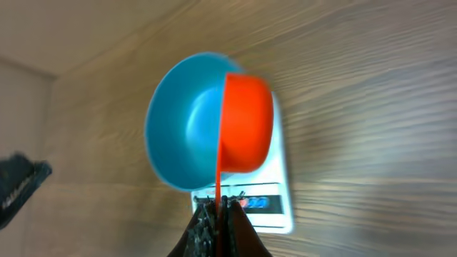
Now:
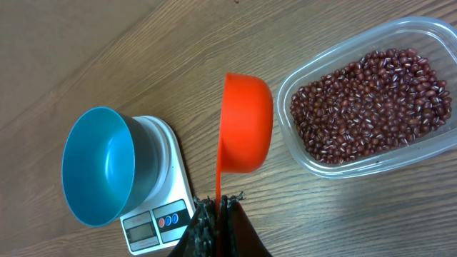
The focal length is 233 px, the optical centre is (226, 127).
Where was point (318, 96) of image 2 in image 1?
out of view
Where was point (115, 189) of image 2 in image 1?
[195, 152]
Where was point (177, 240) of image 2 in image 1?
[259, 228]
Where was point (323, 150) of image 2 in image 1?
out of view
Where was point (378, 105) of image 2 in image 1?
out of view
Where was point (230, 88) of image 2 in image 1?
moved
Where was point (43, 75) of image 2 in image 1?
[131, 16]
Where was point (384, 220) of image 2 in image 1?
out of view
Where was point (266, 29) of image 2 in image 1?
out of view
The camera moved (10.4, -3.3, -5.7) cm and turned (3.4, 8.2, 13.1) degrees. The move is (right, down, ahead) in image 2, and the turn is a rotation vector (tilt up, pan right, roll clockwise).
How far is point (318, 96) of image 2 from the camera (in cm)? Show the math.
Match in image 1: out of view, so can't triangulate
Depth ~ 24.9 cm
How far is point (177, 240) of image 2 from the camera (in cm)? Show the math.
Match in image 1: (259, 228)
Lens distortion: small
Without the rotation = (259, 228) rotated by (-3.4, -8.2, -13.1) degrees = (250, 236)
Parallax in x = 250 - 177 = 73 px
Pixels from centre = 250 - 226 = 24 px
Depth = (focal length * move right - pixels from centre * move ahead) / parallax = (233 * 10.4 - 24 * (-5.7)) / 73 = (2423.2 - (-136.8)) / 73 = 2560 / 73 = 35.1 cm
